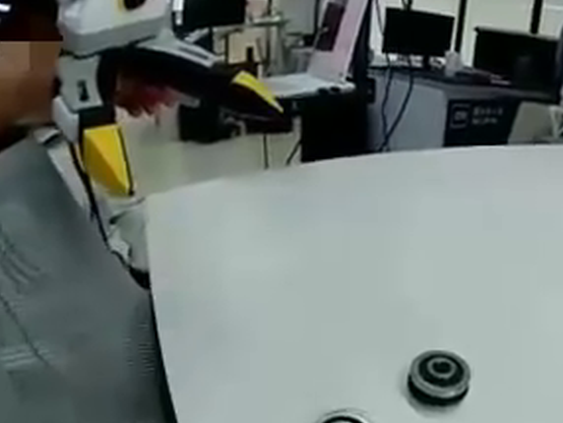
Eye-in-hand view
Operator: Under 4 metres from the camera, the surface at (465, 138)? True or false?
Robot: True
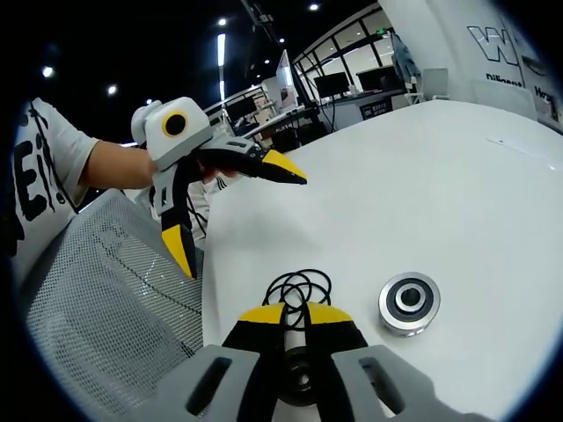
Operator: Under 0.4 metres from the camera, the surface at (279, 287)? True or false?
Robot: True
